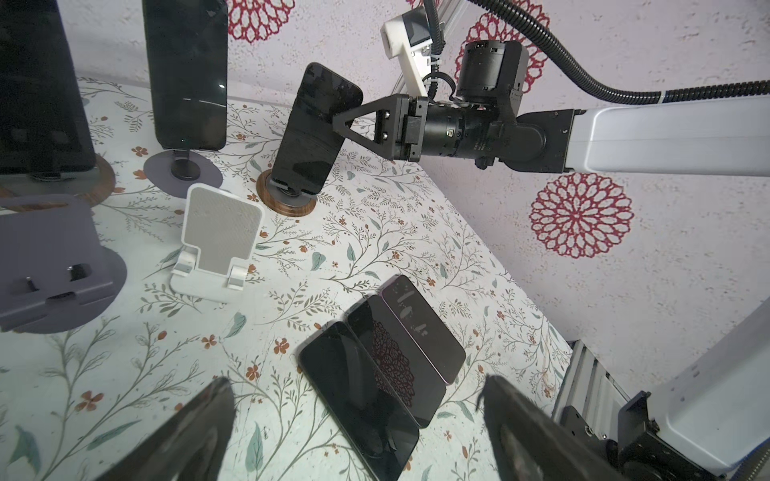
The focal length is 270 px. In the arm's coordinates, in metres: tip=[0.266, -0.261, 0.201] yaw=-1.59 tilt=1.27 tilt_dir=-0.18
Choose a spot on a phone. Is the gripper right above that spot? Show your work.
Phone: at (308, 137)
Spot straight below the gripper: (248, 464)
Offset right in the picture ~ -0.030 m (measured parallel to the ground, though from here the point appears right of the landing spot)
Offset up in the picture ~ 0.290 m
Picture right, in the arm's axes = (cos(yaw), sin(yaw)) = (cos(-1.59), sin(-1.59)) = (-0.019, -1.000)
Picture up, in the arm's axes = (-sin(yaw), cos(yaw)) = (1.000, -0.019)
Move = offset right * picture right + offset up * picture up = -0.030 * (-0.019, -1.000) + 0.290 * (1.000, -0.019) = (0.291, 0.024) m
Target = tip + move = (0.266, -0.261) + (0.291, 0.024) = (0.557, -0.237) m
Distance to move = sqrt(0.291**2 + 0.024**2) = 0.292 m
Lined up (within 0.02 m)? 0.292 >= 0.02, so no
